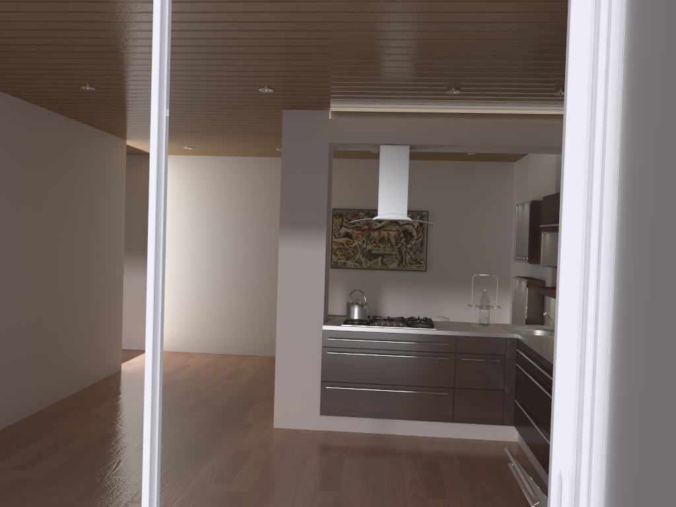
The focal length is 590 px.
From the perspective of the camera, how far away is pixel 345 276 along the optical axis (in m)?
7.86

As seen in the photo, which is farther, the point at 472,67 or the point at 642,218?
the point at 472,67

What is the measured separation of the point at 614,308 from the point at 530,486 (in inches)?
49.4

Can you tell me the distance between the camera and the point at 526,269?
622cm

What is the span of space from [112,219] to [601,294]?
238 inches

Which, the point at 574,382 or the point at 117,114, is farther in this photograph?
the point at 117,114

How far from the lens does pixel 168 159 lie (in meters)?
8.03

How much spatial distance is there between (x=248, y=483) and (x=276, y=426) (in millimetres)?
1140

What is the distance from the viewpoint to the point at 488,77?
12.4 feet

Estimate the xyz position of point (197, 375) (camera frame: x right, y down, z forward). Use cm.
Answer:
(-163, 141, 677)

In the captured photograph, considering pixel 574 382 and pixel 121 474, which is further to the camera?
pixel 121 474

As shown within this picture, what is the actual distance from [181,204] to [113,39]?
487 centimetres

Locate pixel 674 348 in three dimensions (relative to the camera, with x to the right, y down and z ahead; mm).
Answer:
(801, 226, 1394)

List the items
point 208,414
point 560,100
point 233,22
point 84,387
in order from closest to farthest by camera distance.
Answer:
point 233,22 → point 560,100 → point 208,414 → point 84,387

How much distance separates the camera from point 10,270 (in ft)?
15.7

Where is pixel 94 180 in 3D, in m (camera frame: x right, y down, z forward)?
(-2.54, -0.76, 6.10)

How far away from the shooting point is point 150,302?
5.01 feet

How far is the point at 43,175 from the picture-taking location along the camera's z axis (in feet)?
17.1

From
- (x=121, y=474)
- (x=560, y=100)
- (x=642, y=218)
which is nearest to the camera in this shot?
(x=642, y=218)

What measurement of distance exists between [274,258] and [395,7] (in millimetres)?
5501

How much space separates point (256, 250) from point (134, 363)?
2.11 meters

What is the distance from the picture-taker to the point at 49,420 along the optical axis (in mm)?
5007

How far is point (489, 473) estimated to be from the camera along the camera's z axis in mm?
4159
